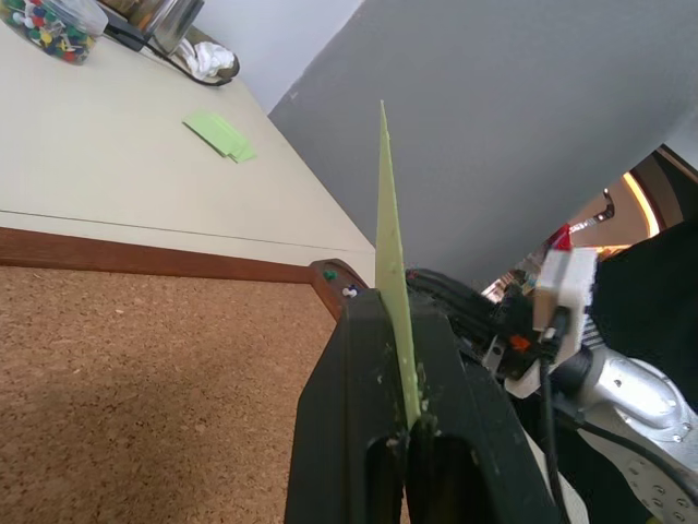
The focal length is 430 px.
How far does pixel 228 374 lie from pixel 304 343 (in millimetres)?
75

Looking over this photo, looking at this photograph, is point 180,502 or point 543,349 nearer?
point 180,502

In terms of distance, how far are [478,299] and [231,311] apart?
14.6cm

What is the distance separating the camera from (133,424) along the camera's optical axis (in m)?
0.150

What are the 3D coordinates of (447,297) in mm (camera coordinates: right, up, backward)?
(60, -19, -263)

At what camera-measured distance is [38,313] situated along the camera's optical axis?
153mm

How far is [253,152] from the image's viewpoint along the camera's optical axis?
1.706ft

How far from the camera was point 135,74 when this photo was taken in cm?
42.5

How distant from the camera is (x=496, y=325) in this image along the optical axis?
24.8cm

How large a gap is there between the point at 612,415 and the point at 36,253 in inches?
12.35

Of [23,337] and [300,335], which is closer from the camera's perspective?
[23,337]

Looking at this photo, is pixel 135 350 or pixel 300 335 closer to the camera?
pixel 135 350

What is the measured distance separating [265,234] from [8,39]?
0.756ft

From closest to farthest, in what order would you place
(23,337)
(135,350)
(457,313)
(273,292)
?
(23,337), (135,350), (457,313), (273,292)

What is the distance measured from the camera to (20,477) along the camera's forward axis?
0.380 feet

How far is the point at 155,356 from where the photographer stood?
0.178m

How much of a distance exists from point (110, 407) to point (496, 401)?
0.138 m

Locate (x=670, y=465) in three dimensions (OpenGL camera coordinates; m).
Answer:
(0.185, -0.115, -0.245)

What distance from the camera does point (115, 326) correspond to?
0.566 feet

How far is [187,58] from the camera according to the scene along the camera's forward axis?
552 mm

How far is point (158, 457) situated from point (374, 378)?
4.75 inches

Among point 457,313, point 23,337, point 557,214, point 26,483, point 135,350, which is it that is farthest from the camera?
point 557,214

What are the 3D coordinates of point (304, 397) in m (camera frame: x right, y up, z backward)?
(-0.007, -0.020, -0.064)
